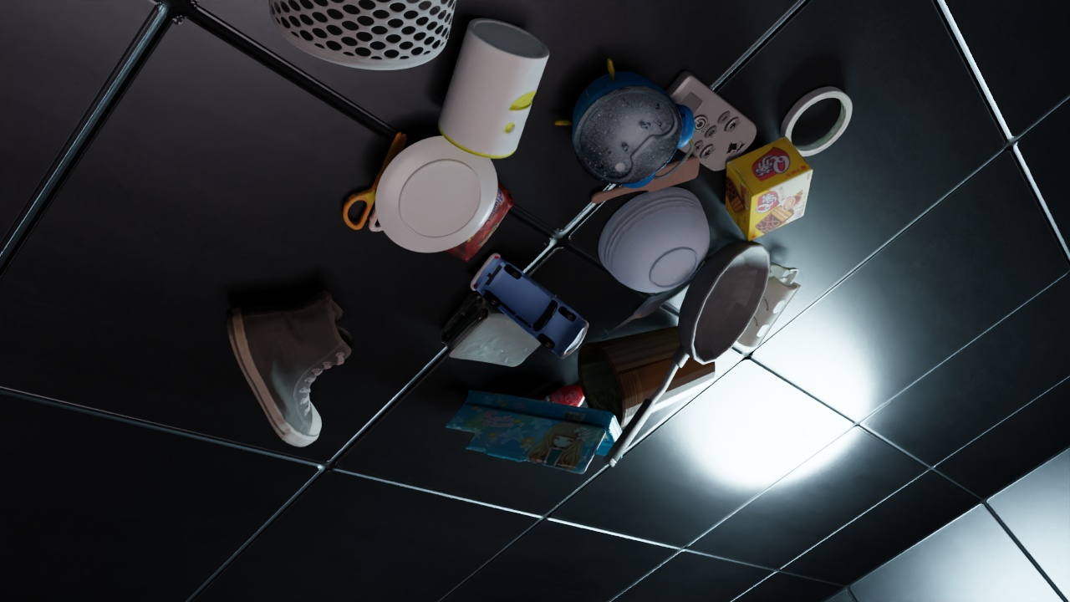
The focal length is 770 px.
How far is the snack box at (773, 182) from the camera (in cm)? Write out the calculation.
Opposite edges: (725, 208), (811, 167)
True size across the line of sight ≈ 12.0 cm
Apparent size = √((811 - 725)² + (208 - 167)²) = 95 px
Depth = focal length × true size / apparent size = 770 × 12.0 / 95 = 97.3 cm
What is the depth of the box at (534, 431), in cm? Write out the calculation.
Opposite edges: (454, 416), (611, 447)
True size across the line of sight ≈ 22.4 cm
Apparent size = √((611 - 454)² + (447 - 416)²) = 160 px
Depth = focal length × true size / apparent size = 770 × 22.4 / 160 = 107.8 cm
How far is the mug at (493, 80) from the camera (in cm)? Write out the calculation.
Opposite edges: (513, 26), (470, 153)
True size across the line of sight ≈ 12.9 cm
Apparent size = √((513 - 470)² + (153 - 26)²) = 134 px
Depth = focal length × true size / apparent size = 770 × 12.9 / 134 = 74.1 cm
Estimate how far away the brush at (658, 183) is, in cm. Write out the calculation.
Opposite edges: (592, 202), (700, 164)
True size across the line of sight ≈ 13.9 cm
Apparent size = √((700 - 592)² + (202 - 164)²) = 114 px
Depth = focal length × true size / apparent size = 770 × 13.9 / 114 = 93.9 cm
